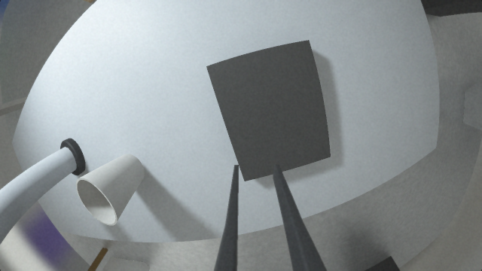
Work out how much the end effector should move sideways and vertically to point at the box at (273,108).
right: 2.9 centimetres / up: 0.9 centimetres
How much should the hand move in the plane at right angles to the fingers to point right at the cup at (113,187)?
left: 18.1 centimetres / down: 7.3 centimetres
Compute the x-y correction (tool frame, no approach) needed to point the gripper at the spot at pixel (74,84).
left: 34.9 centimetres / up: 6.8 centimetres
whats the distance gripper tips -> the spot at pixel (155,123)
about 20.3 centimetres
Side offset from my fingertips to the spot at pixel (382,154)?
right: 26.5 centimetres
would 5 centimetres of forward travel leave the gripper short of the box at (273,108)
yes
